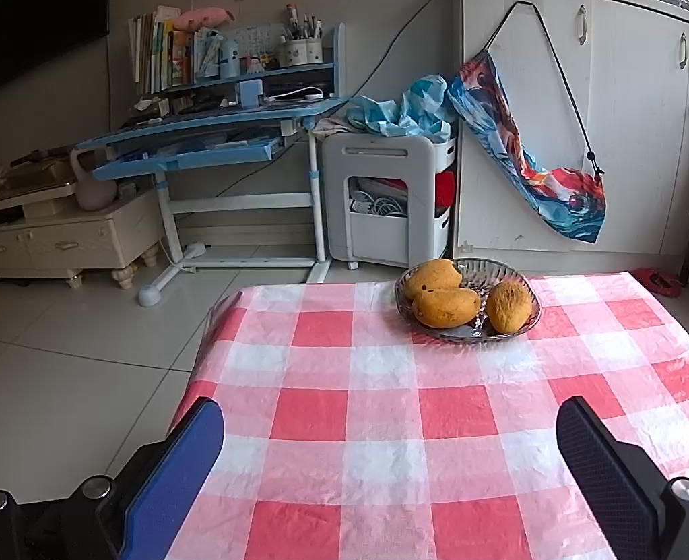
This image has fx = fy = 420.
What's the depth to the white cart at 384,197? Use a full sentence.
Measured from the camera, the white cart at 384,197 is 1250 millimeters away.
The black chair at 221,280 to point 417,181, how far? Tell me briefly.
No black chair in view, so I can't say.
Find a blue desk. Give the pixel, then the depth in millimetres.
215,143, 1005 millimeters
How far away does the red-and-white checked cloth at 376,453 sit from the point where this was shot? Use a full sentence.
The red-and-white checked cloth at 376,453 sits 274 millimeters from the camera.
For this photo, is point 382,453 or point 285,162 closer to the camera? Use a full sentence.
Measured from the camera, the closer of point 382,453 and point 285,162 is point 382,453.
